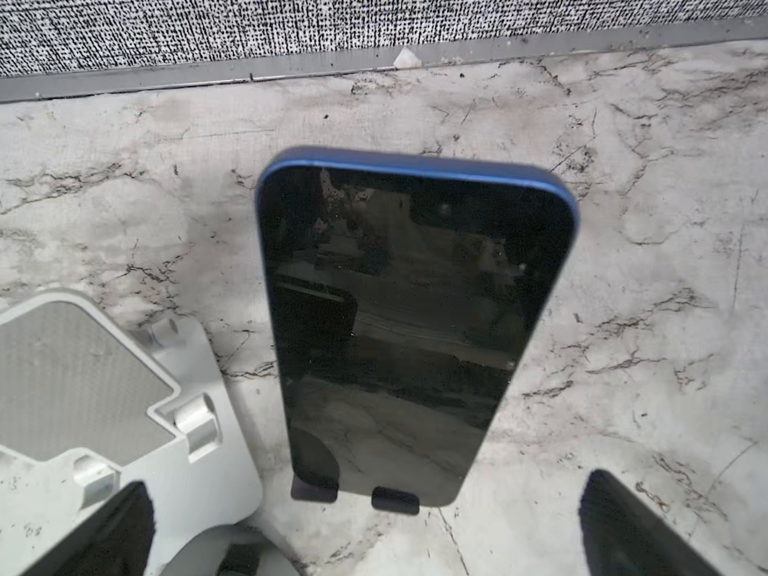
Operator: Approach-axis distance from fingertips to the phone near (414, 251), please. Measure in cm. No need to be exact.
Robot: Looking down the gripper's axis, the fingertips are behind the phone near (414, 251) by 2 cm.
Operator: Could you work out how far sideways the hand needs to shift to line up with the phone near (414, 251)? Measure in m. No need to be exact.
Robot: The side offset from the fingertips to the phone near (414, 251) works out to 0.02 m to the right.
